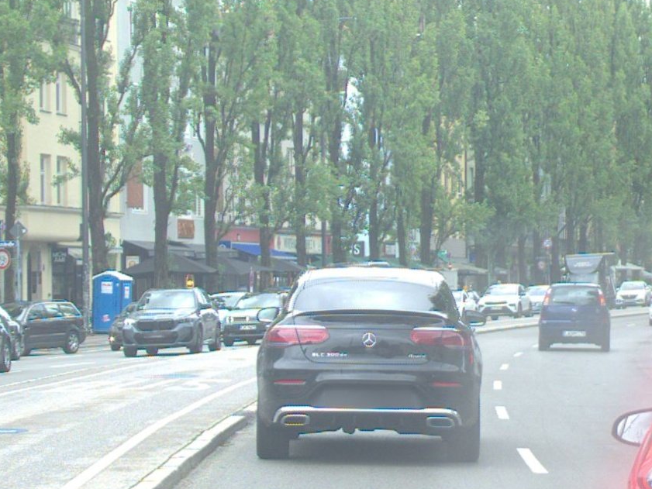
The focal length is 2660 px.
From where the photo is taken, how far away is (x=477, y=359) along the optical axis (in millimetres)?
21020

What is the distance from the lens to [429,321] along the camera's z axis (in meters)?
21.0

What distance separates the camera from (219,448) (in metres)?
22.2

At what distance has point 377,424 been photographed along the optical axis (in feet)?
68.8

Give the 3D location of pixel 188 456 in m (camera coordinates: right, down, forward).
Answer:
(-1.09, 1.66, 20.95)

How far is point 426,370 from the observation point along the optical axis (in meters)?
20.9

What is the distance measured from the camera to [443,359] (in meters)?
21.0

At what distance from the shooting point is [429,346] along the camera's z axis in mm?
21117

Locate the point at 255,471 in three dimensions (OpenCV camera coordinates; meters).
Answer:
(-0.55, 1.76, 20.69)

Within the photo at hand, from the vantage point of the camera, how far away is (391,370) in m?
21.0

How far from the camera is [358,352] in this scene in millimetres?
21029

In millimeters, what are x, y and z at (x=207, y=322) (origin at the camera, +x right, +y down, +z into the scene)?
(-2823, 1867, 63574)

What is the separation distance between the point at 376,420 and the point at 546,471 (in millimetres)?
1426

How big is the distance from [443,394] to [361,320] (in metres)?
0.87
